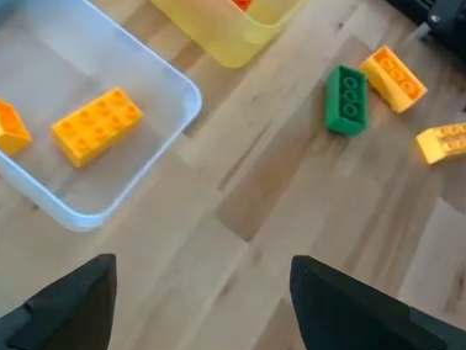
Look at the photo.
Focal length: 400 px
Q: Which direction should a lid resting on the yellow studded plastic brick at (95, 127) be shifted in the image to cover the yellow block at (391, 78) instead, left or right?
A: right
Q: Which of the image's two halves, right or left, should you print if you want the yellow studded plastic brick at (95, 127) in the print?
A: left
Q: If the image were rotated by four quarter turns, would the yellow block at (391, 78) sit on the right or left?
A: right
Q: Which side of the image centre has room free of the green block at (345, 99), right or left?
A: left
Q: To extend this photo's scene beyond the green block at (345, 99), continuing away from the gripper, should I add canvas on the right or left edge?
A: right
